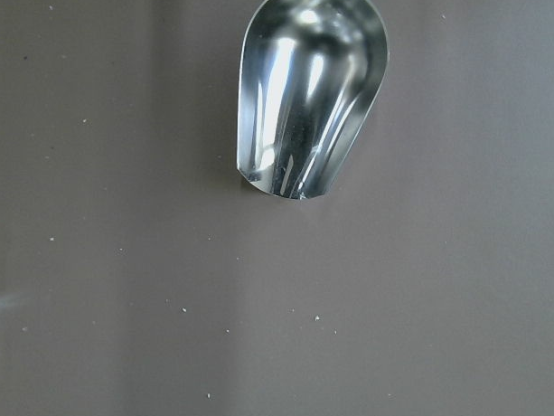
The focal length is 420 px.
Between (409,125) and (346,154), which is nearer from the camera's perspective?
(346,154)

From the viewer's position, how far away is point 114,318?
329mm

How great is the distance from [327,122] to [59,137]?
209 millimetres

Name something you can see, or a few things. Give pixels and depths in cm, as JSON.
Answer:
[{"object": "metal scoop", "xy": [309, 98], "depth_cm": 29.2}]

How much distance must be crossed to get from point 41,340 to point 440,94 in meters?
0.363

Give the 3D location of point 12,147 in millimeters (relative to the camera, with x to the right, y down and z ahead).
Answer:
(-208, -47, 329)

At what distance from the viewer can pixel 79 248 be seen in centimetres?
32.9

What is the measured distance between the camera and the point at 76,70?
0.325 metres

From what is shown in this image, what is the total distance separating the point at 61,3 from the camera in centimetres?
32.4

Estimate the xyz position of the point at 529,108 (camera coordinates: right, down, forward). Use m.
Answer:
(0.189, -0.074, 0.310)

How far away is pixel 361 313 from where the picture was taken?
0.320 metres

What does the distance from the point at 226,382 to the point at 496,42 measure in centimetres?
33.0

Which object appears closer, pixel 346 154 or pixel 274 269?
pixel 346 154

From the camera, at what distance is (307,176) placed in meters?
0.298

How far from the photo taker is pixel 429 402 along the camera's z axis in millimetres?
319

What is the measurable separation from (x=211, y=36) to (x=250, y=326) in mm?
225

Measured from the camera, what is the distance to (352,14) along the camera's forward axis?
0.276 metres
